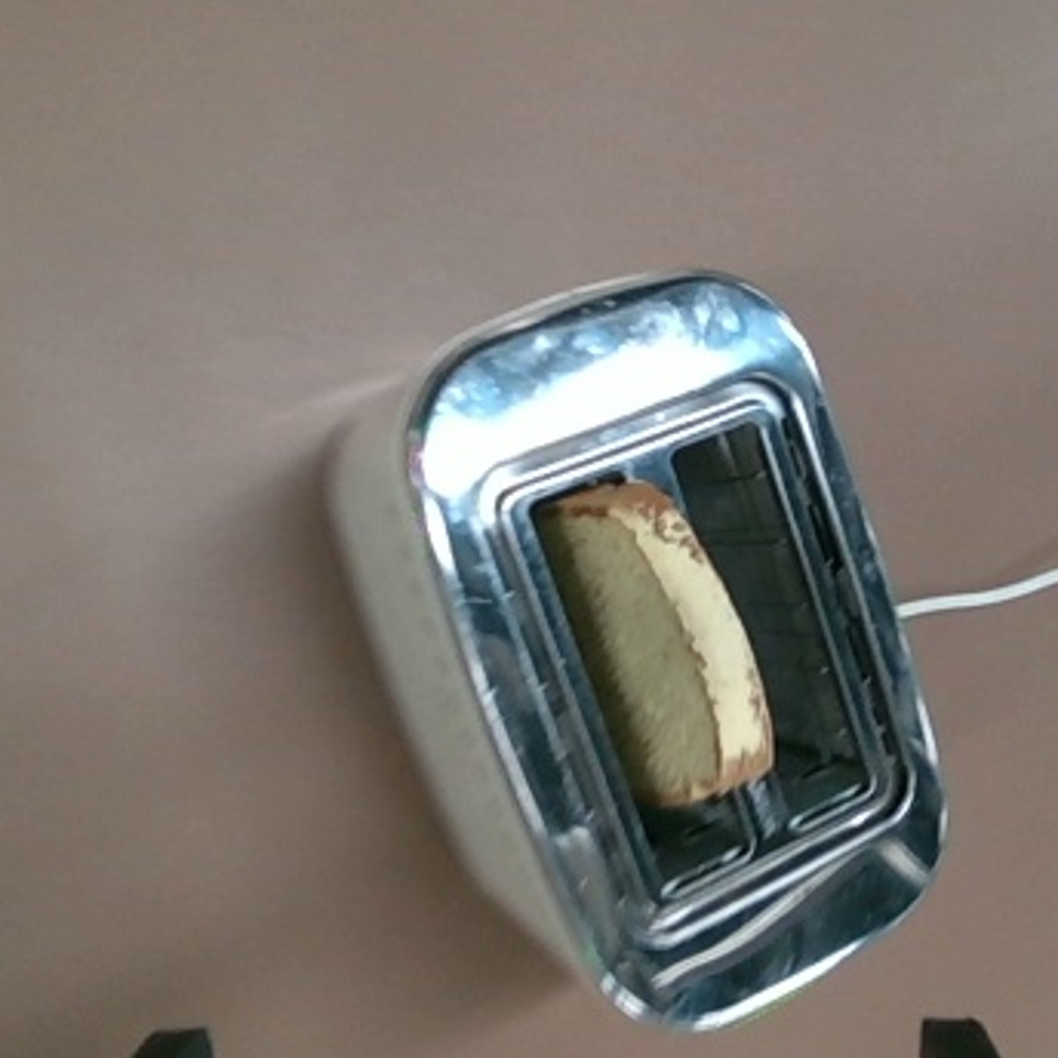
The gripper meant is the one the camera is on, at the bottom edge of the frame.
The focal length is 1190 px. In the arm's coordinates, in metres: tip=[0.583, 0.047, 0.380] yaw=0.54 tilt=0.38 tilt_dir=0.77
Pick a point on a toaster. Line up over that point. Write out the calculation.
Toaster: pixel (469, 690)
Spot straight below the gripper: (300, 726)
Gap right in the image ~ 0.036 m
Gap up in the image ~ 0.029 m
Image right, in the arm's axes = (cos(yaw), sin(yaw)) = (cos(0.54), sin(0.54)) = (0.858, 0.514)
Image up, in the arm's axes = (-sin(yaw), cos(yaw)) = (-0.514, 0.858)
Move = gap right * image right + gap up * image up = 0.036 * (0.858, 0.514) + 0.029 * (-0.514, 0.858) = (0.016, 0.043) m
Target = tip + move = (0.583, 0.047) + (0.016, 0.043) = (0.599, 0.090) m
Length of the move = sqrt(0.016**2 + 0.043**2) = 0.046 m
Lined up before moving (within 0.02 m)? 0.046 >= 0.02, so no
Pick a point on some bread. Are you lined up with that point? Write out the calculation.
Bread: pixel (659, 638)
Spot straight below the gripper: (300, 726)
Gap right in the image ~ 0.089 m
Gap up in the image ~ 0.045 m
Image right, in the arm's axes = (cos(yaw), sin(yaw)) = (cos(0.54), sin(0.54)) = (0.858, 0.514)
Image up, in the arm's axes = (-sin(yaw), cos(yaw)) = (-0.514, 0.858)
Move = gap right * image right + gap up * image up = 0.089 * (0.858, 0.514) + 0.045 * (-0.514, 0.858) = (0.053, 0.084) m
Target = tip + move = (0.583, 0.047) + (0.053, 0.084) = (0.636, 0.131) m
Length of the move = sqrt(0.053**2 + 0.084**2) = 0.099 m
Lined up (within 0.02 m)? 0.099 >= 0.02, so no
